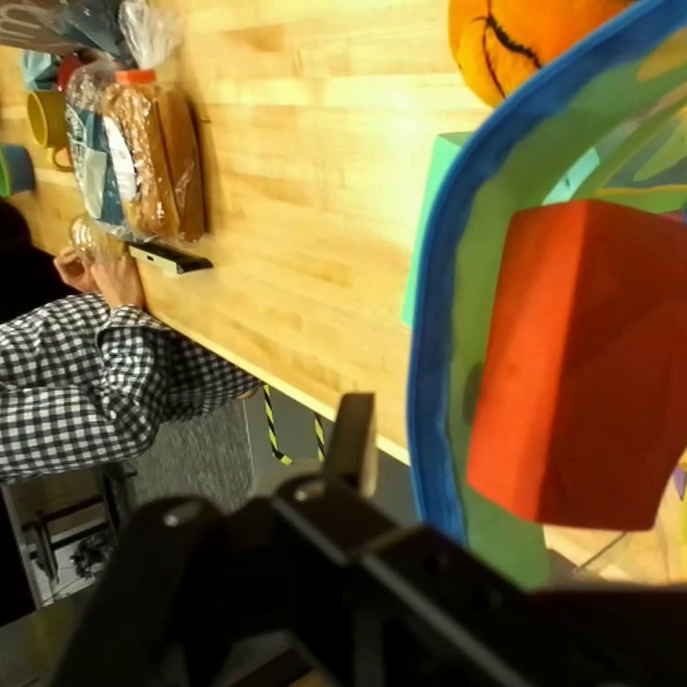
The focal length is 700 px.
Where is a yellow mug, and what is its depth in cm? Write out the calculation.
Pixel: (47, 101)
Edges: (44, 91), (51, 163)
Size in the image = √((51 - 44)² + (163 - 91)²) = 72 px
True size ≈ 11.0 cm
Depth = focal length × true size / size in the image = 700 × 11.0 / 72 = 106.9 cm
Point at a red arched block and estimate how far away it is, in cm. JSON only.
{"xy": [662, 321], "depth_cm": 16.4}
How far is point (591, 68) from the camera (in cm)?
13.3
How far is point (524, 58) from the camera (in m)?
0.369
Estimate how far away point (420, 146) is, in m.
0.599
